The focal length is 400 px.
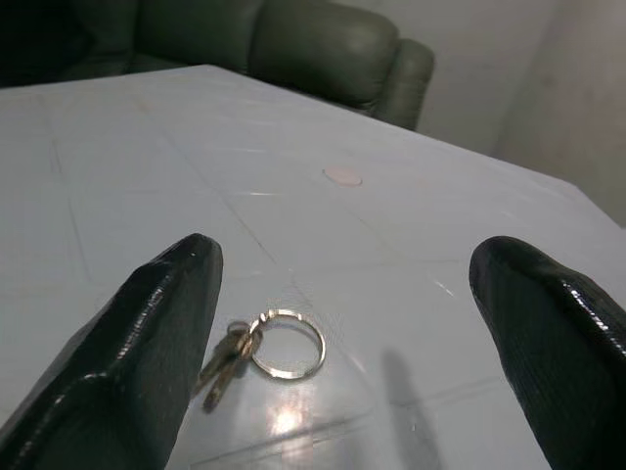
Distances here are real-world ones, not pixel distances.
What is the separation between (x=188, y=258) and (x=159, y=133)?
39.4 centimetres

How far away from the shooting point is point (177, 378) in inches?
2.84

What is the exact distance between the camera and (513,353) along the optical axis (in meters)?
0.08

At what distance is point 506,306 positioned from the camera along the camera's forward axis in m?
0.09

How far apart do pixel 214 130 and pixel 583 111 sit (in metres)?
0.93

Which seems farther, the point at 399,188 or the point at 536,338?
the point at 399,188

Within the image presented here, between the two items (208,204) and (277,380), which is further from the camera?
(208,204)

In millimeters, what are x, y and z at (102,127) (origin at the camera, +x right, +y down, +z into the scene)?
(-214, -106, 408)

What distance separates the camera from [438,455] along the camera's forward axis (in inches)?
6.71

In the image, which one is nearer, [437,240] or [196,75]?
[437,240]

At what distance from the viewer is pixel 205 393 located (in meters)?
0.17

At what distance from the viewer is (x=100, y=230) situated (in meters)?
0.26

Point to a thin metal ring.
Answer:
(286, 343)

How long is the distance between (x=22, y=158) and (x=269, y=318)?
9.87 inches

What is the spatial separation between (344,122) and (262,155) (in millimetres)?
290

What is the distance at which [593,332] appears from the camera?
0.205 ft

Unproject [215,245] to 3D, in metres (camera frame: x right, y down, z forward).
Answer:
(-0.024, 0.004, 0.101)

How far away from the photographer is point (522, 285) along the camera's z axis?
8.0 cm
